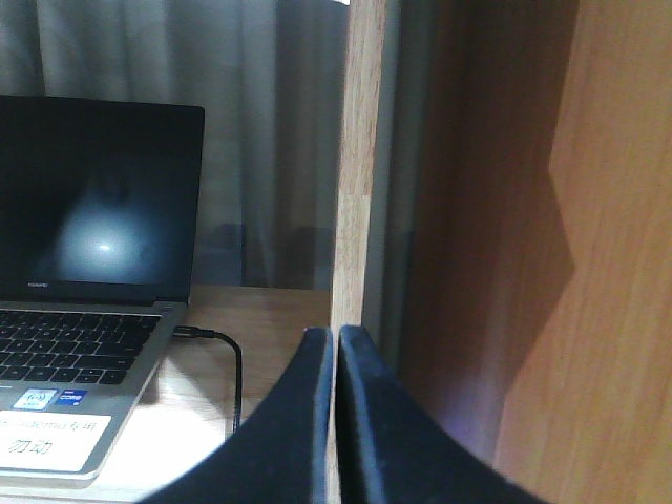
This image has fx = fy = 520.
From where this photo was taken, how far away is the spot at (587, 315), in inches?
around 12.4 inches
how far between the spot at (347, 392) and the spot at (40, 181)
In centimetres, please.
around 56.2 centimetres
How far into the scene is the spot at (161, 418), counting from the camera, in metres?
around 0.401 metres
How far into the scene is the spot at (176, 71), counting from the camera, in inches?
around 25.3 inches
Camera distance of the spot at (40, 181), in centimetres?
around 55.7 centimetres
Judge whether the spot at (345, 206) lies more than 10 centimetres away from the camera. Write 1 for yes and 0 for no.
1
